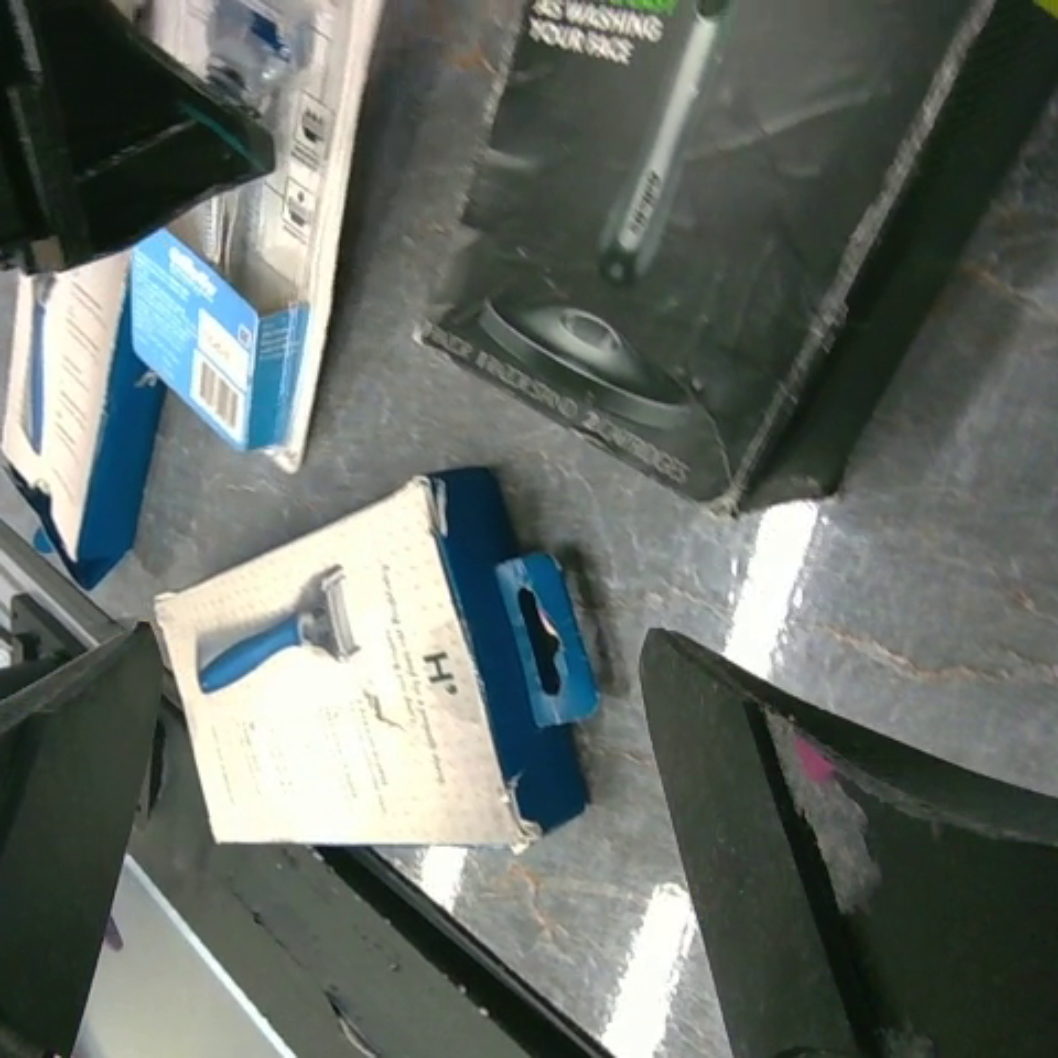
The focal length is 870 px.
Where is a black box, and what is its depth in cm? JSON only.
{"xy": [730, 192], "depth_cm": 16.7}
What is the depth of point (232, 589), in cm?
34.8
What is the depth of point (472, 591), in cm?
26.1
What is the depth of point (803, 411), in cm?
16.7
